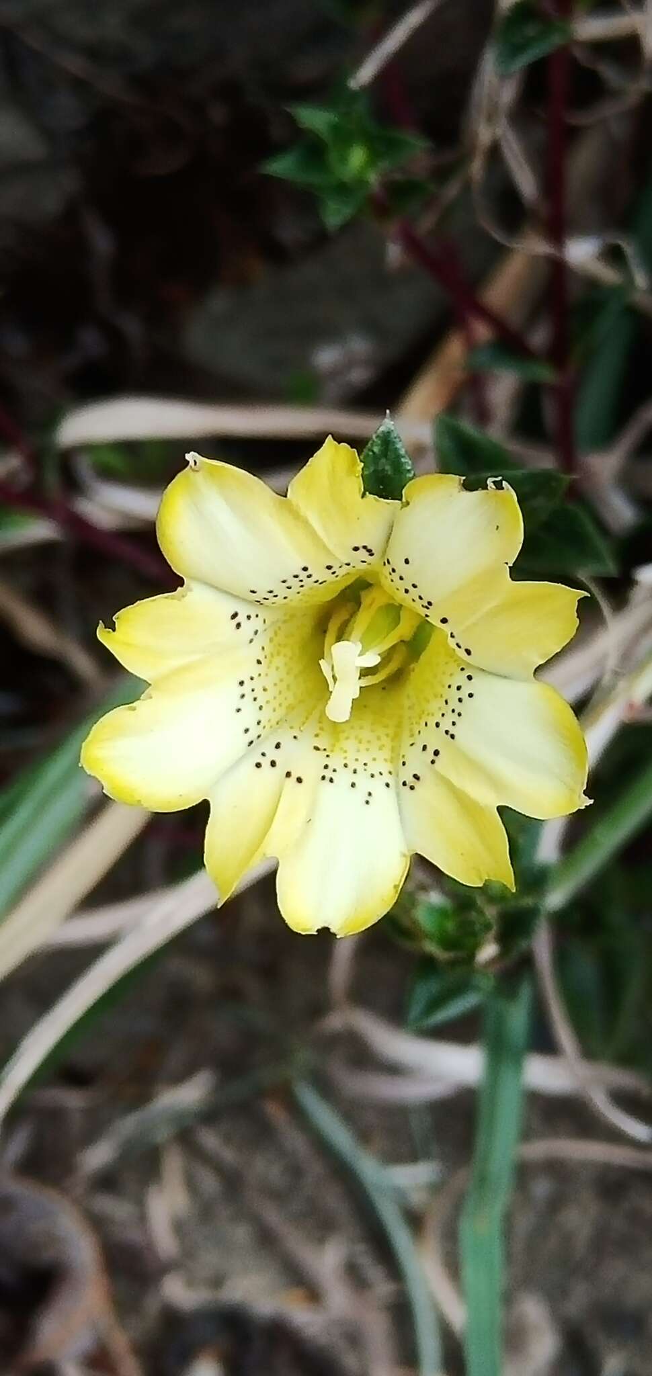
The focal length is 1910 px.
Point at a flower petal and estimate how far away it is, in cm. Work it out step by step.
Location: (347, 826)
Endpoints: (331, 928), (372, 689)
Size in pixels = sqrt((372 - 331)^2 + (928 - 689)^2) = 242 px
True size: about 1.2 cm
Depth = focal length * true size / size in pixels = 1910 * 1.2 / 242 = 9.5 cm
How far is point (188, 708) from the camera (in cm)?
8.9
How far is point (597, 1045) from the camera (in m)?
0.13
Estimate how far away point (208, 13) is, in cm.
11.9
